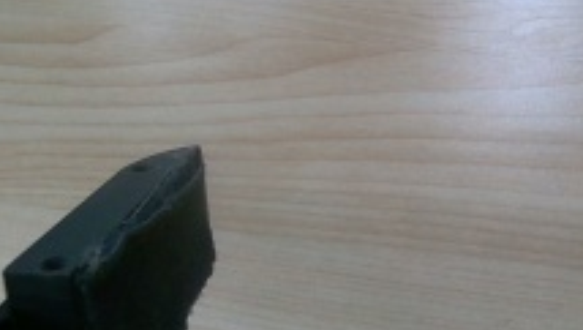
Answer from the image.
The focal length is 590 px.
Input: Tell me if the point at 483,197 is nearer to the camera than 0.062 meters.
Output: no
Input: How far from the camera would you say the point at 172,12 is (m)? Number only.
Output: 0.238
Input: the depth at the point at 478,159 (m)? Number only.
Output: 0.163
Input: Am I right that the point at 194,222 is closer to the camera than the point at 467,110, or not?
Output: yes
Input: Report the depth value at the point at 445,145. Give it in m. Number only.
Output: 0.169
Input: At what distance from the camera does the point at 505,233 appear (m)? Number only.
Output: 0.144
